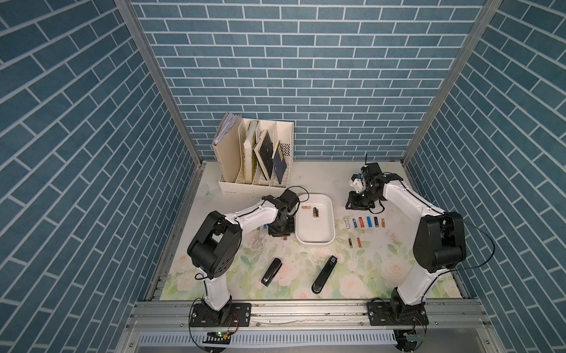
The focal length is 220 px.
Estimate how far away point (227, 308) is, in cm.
65.3
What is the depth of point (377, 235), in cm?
95.5
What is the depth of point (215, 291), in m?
0.576
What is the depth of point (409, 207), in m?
0.569
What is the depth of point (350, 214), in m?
1.021
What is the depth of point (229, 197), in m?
1.076
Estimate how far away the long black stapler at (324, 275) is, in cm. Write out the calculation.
Edge pixels: (313, 293), (336, 257)
True size ≈ 15.5 cm
Apparent size = √((336 − 313)² + (293 − 257)²) = 43 px
Distance from the camera = focal length × true size ÷ apparent size = 220 × 15.5 ÷ 43 = 79.3 cm
